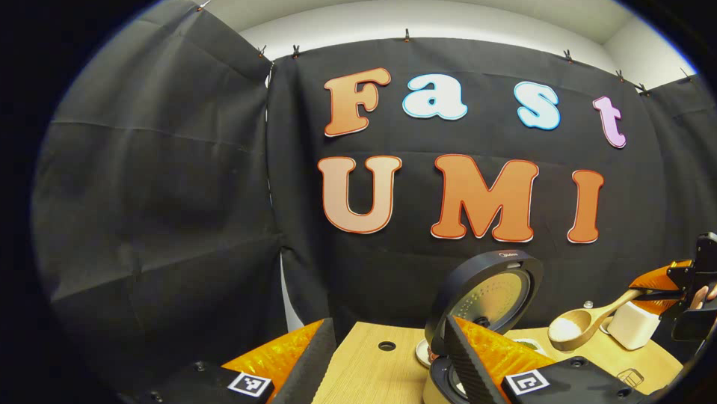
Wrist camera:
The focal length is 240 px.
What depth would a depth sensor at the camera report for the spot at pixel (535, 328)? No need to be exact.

Roughly 61 centimetres.

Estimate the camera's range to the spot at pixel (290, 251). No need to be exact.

I'd say 99 centimetres.

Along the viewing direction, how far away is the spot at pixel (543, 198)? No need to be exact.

It's about 64 centimetres away.

